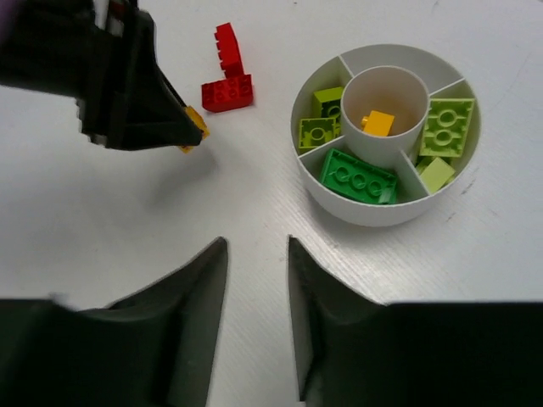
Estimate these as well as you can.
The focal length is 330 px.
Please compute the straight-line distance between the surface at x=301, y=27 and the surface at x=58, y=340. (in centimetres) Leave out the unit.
46.6
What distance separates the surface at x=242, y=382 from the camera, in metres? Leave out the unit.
0.314
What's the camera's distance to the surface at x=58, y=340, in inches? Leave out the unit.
1.3
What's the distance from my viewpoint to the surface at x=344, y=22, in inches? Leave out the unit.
16.3
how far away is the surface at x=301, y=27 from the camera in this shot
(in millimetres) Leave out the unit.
425
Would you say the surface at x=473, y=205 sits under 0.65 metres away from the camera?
Yes
